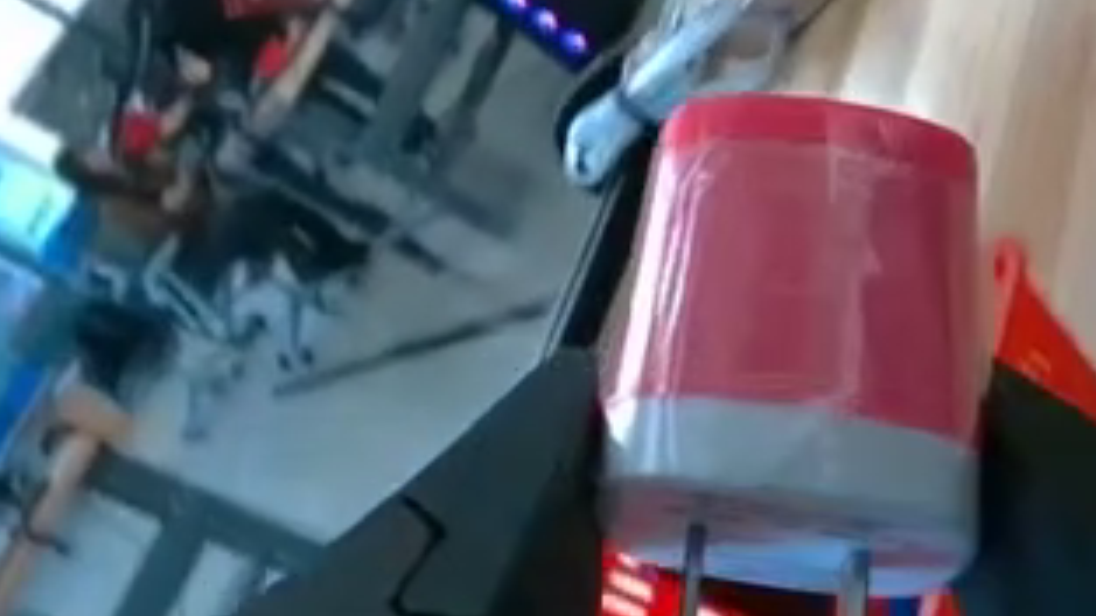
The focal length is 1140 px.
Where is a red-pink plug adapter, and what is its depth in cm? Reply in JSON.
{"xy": [793, 302], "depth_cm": 8.5}
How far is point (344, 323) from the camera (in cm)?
384.2
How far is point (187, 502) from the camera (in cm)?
342.3
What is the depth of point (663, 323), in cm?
8.7
